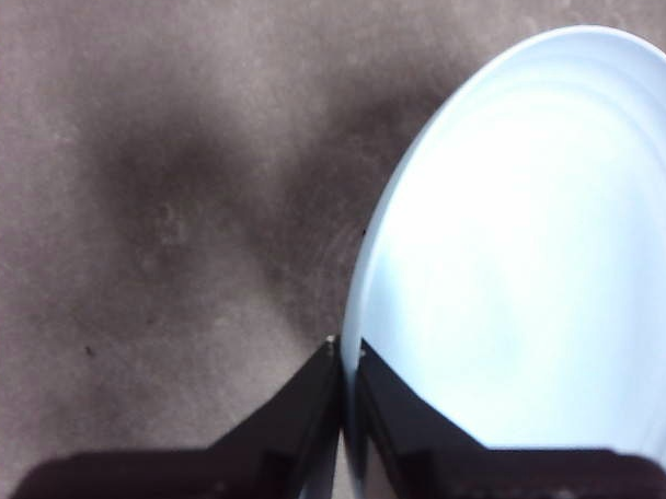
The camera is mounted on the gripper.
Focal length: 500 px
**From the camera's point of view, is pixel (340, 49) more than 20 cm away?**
yes

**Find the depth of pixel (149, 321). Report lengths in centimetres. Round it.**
about 24 cm

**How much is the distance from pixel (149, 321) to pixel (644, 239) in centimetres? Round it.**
about 23 cm

